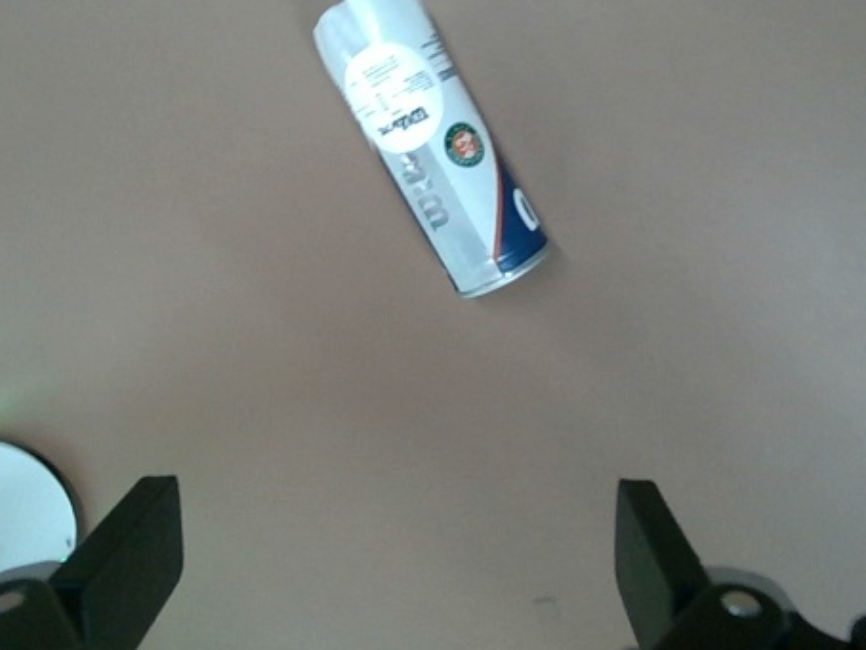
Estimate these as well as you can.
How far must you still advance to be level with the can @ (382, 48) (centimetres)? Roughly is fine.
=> 32 cm
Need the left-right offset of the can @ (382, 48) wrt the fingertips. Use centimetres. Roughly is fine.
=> 3 cm left
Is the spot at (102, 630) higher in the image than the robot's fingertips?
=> no
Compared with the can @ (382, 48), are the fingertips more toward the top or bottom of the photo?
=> bottom
